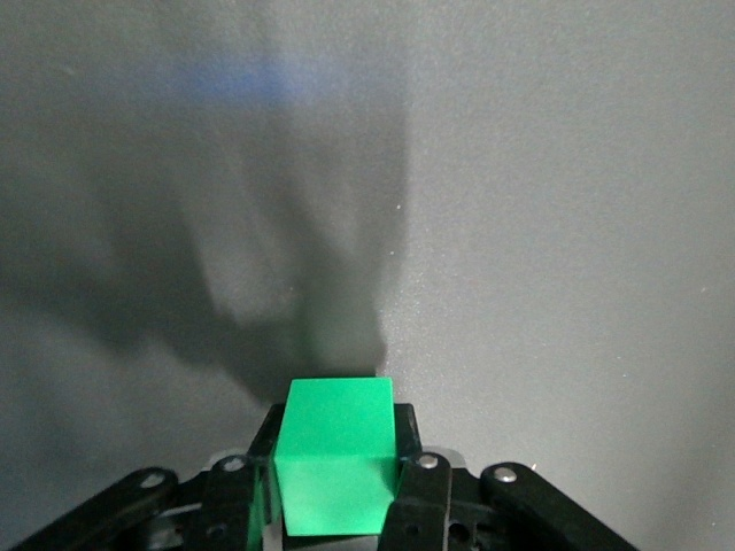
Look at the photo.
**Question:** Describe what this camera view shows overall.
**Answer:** A black gripper at the bottom of the view has a bright green block between its fingers. Behind it is a plain grey surface with a dark shadow spreading over the left side. There is also a faint blue glow near the top left.

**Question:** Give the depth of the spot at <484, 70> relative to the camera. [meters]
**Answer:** 0.129

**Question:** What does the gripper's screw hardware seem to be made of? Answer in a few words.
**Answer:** Shiny metal

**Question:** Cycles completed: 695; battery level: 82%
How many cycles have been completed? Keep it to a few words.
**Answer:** 695 cycles

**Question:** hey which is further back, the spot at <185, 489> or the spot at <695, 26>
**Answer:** spot at <695, 26>

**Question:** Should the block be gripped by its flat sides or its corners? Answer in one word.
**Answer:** Sides

